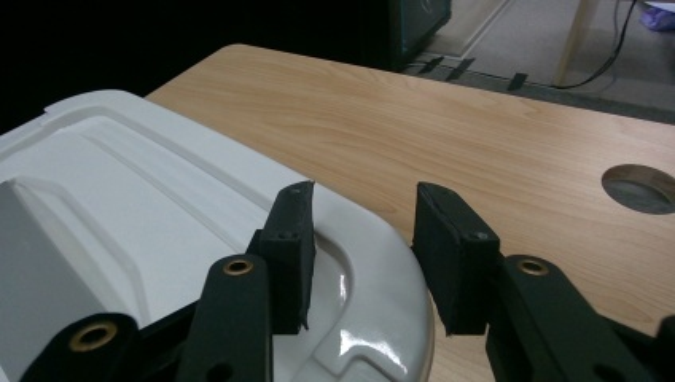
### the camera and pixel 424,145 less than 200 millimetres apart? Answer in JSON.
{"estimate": false}

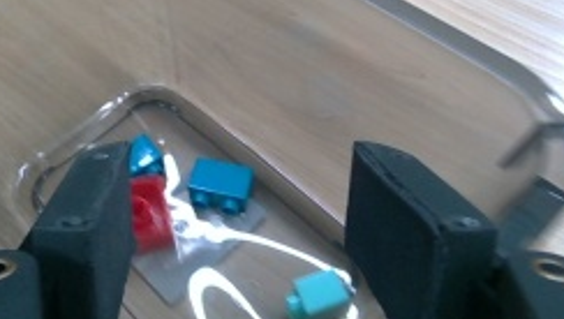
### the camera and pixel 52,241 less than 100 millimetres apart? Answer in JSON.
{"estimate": true}

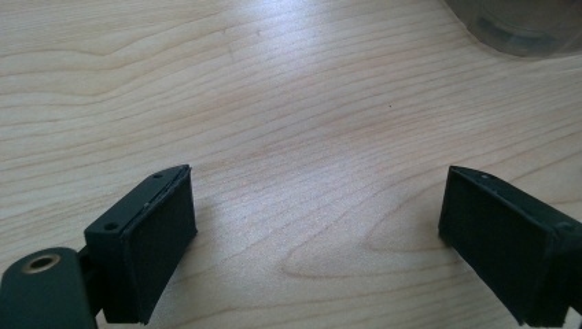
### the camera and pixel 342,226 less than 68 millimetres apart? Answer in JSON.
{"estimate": false}

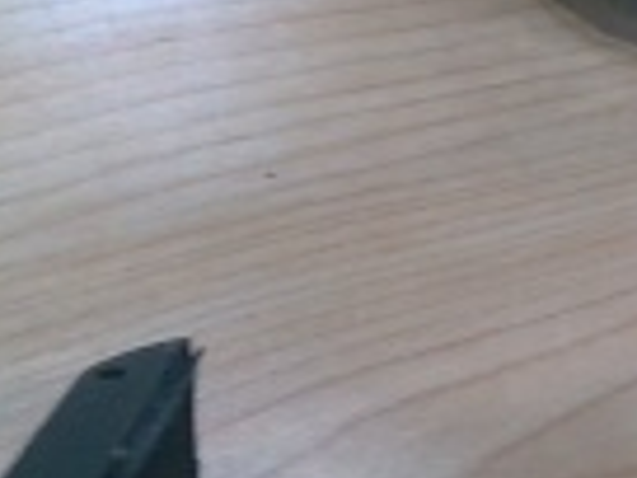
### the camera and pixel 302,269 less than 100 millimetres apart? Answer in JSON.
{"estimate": false}

